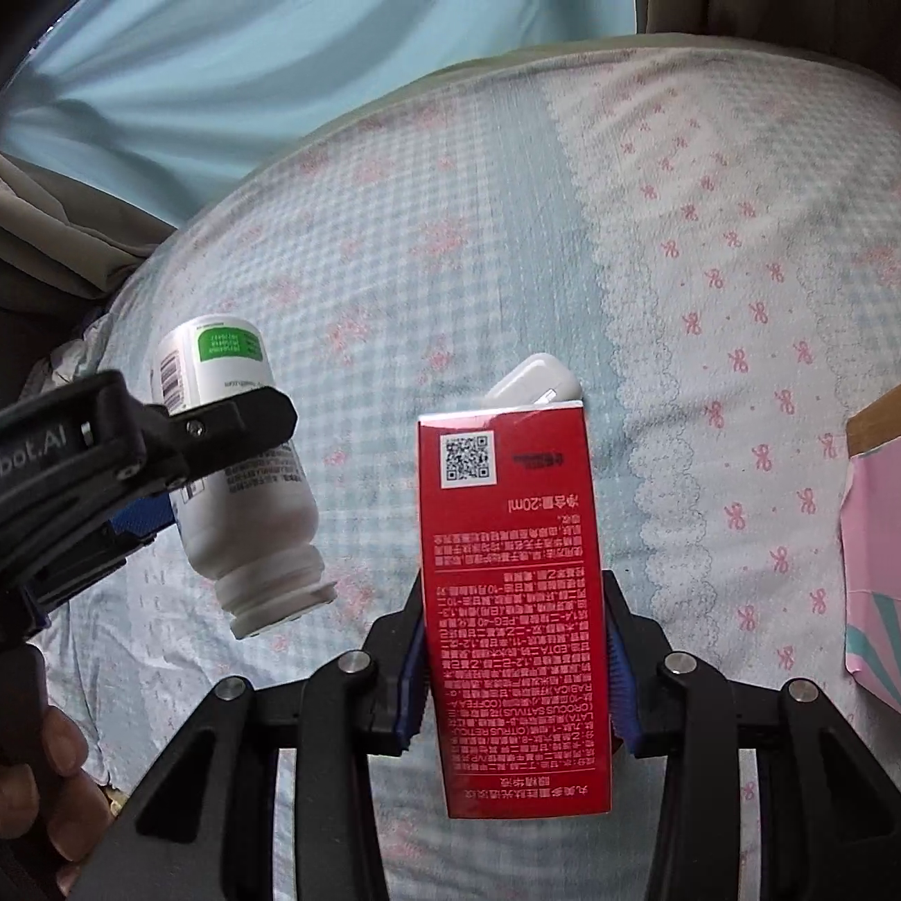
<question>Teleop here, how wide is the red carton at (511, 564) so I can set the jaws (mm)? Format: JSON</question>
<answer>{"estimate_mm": 39}</answer>
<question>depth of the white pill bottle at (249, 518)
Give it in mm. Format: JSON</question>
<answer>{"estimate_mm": 100}</answer>
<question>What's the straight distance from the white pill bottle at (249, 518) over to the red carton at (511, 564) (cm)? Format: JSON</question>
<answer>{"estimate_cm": 7.3}</answer>
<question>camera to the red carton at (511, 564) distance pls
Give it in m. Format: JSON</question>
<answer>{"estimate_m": 0.089}</answer>
